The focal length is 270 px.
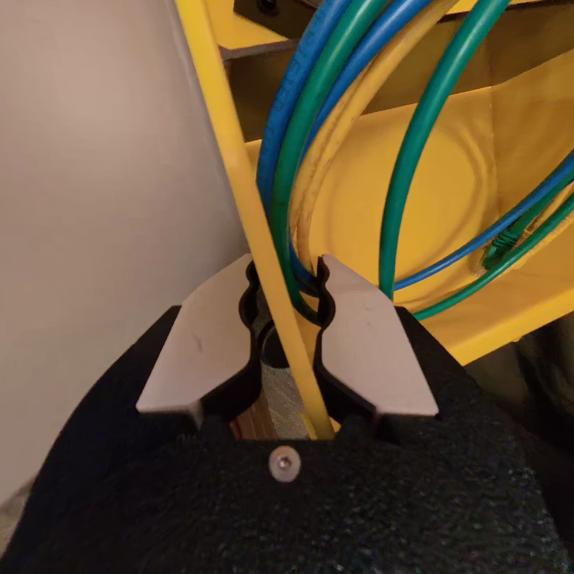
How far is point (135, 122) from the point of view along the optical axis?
0.143 meters

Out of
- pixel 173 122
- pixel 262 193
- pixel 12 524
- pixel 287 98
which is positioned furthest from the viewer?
pixel 12 524

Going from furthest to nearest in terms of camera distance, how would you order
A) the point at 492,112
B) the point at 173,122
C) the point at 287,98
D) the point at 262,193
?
the point at 492,112, the point at 173,122, the point at 262,193, the point at 287,98

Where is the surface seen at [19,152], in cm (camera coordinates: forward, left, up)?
(13.2, 13.4, 6.8)

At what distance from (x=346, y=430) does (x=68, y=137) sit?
0.602ft

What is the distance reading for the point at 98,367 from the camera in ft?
0.604

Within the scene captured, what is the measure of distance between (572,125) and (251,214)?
20.2cm

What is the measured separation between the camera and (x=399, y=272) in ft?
0.617

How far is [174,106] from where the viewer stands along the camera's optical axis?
146mm

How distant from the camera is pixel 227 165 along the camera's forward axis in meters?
0.069

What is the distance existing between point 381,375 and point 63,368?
0.204 m

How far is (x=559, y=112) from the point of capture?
151 mm

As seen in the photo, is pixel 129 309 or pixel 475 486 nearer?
pixel 475 486

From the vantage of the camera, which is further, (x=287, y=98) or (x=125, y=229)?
(x=125, y=229)

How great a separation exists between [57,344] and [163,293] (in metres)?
0.070

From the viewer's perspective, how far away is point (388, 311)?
9.0 cm

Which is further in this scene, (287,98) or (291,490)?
(287,98)

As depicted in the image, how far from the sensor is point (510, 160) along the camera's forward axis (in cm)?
17.8

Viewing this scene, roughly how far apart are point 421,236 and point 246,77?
0.146 meters

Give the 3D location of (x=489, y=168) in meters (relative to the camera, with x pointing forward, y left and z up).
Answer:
(0.184, -0.142, 0.083)

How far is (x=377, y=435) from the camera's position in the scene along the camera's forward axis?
0.066 m

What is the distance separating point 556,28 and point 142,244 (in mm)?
241

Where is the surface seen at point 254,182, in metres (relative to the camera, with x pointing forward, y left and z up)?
(0.069, 0.008, 0.028)
